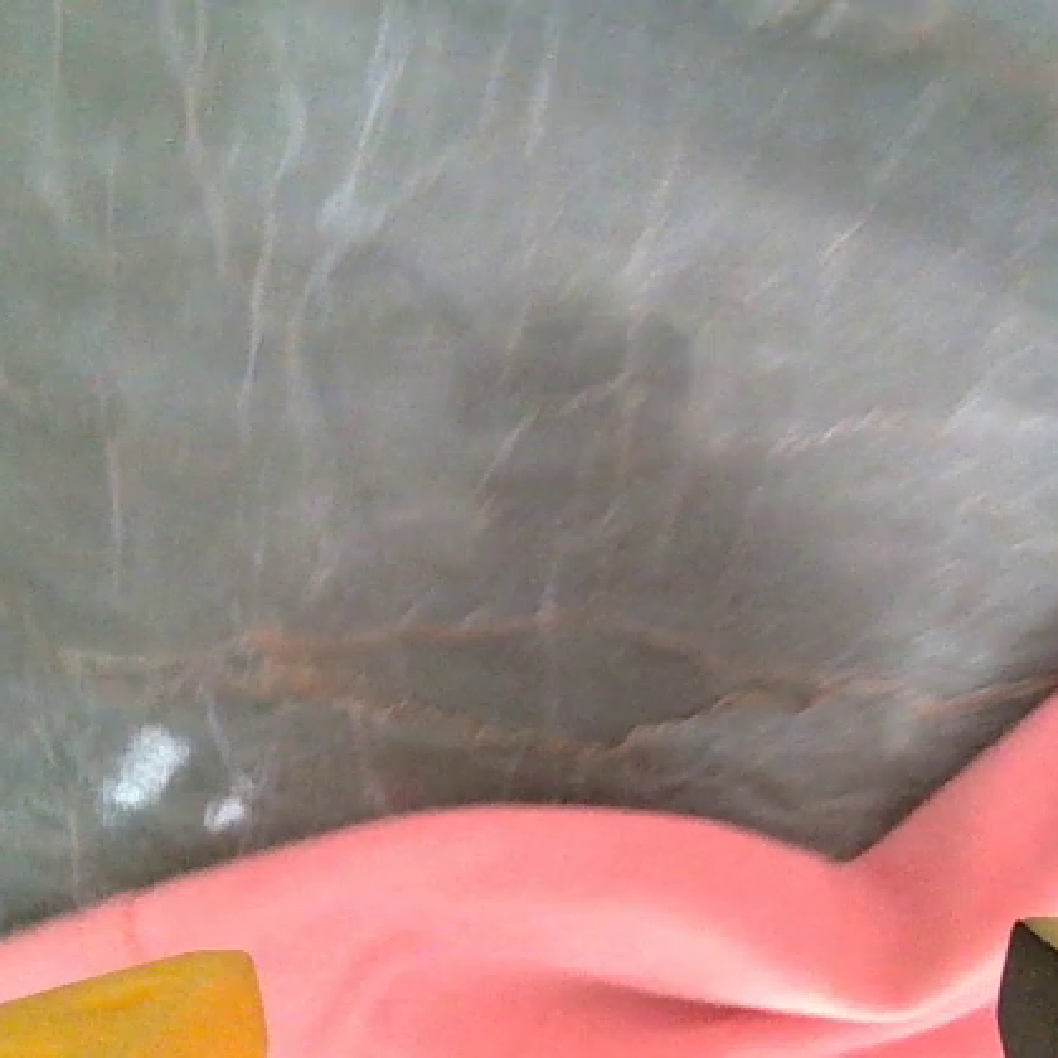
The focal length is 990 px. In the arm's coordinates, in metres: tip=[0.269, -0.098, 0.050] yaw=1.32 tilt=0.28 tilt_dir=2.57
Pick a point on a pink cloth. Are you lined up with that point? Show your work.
Pink cloth: pixel (540, 1008)
Where the gripper would land: (603, 821)
Error right in the image ≈ -0.009 m
Error up in the image ≈ -0.026 m
Image right, in the arm's axes = (cos(yaw), sin(yaw)) = (cos(1.32), sin(1.32)) = (0.248, 0.969)
Image up, in the arm's axes = (-sin(yaw), cos(yaw)) = (-0.969, 0.248)
Move = error right × image right + error up × image up = -0.009 × (0.248, 0.969) + (-0.026) × (-0.969, 0.248) = (0.023, -0.015) m
New position = tip + move = (0.269, -0.098) + (0.023, -0.015) = (0.292, -0.113) m
Distance to move = √(0.023² + (-0.015)²) = 0.027 m
Lined up (within 0.02 m)? 0.027 ≥ 0.02, so no
